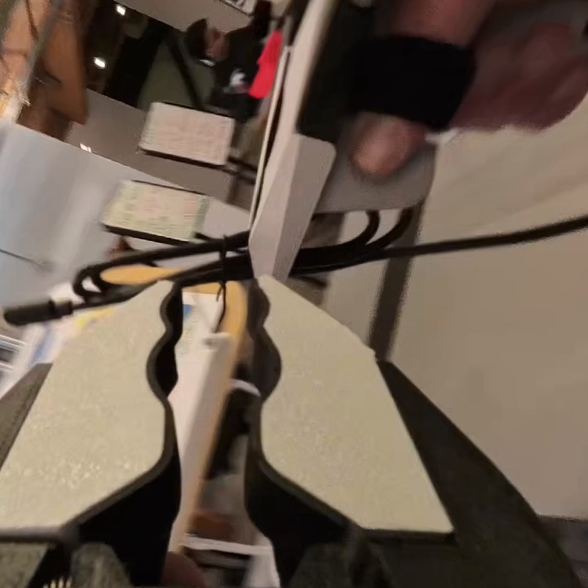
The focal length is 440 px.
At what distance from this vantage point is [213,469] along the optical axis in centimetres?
206.3

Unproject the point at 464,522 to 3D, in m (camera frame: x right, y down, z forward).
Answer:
(0.023, 0.033, 0.067)

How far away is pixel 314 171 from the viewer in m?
0.15

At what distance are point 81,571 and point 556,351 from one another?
31.0 cm

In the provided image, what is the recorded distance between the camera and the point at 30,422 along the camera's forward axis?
7.0cm

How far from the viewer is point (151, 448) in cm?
6.9

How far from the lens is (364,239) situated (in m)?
0.18

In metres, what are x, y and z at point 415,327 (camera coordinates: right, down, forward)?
(0.106, 0.033, 0.435)

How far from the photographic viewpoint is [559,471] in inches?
10.64

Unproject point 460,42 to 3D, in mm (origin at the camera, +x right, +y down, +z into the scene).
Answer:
(45, -72, 143)

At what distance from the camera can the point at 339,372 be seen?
0.303 feet

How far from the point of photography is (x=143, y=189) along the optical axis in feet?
5.09

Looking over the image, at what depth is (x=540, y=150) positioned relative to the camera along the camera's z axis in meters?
0.38
